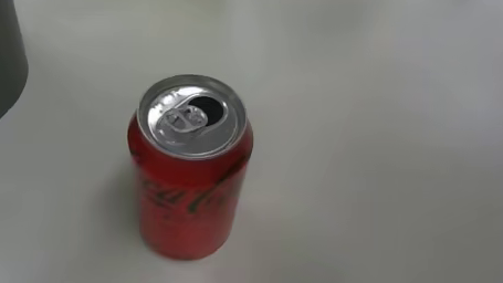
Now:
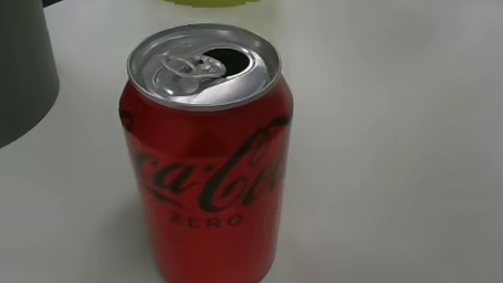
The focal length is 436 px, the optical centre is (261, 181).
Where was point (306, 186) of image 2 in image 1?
[254, 163]
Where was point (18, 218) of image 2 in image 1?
[17, 197]
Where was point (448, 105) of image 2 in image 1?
[370, 86]
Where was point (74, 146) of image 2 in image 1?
[53, 127]
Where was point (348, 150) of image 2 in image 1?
[288, 130]
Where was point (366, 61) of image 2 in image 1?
[305, 39]
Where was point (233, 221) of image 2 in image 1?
[209, 217]
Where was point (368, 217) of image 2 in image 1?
[302, 189]
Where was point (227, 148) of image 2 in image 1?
[210, 180]
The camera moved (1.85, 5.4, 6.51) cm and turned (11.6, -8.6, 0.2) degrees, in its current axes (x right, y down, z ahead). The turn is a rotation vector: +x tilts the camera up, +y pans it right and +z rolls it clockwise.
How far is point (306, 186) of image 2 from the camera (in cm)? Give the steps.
In image 1: (254, 163)
Lens distortion: small
Corrected for the turn = (254, 163) rotated by (-11.6, 8.6, -0.2) degrees = (320, 252)
Disparity in y = 252 - 186 = 66 px
Pixels from centre = 252 - 181 = 71 px
Depth = (focal length × move down - pixels from centre × move ahead) / disparity = (436 × 5.4 - 71 × 6.51) / 66 = (2354.4 - 462.21) / 66 = 1892.19 / 66 = 28.7 cm
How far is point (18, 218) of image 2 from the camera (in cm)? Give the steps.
In image 1: (17, 197)
Lens distortion: small
Corrected for the turn = (17, 197) rotated by (-11.6, 8.6, -0.2) degrees = (92, 284)
Disparity in x = 92 - 18 = 74 px
Pixels from centre = 92 - 261 = -169 px
Depth = (focal length × move right - pixels from centre × move ahead) / disparity = (436 × 1.85 - (-169) × 6.51) / 74 = (806.6 - (-1100.19)) / 74 = 1906.79 / 74 = 25.8 cm
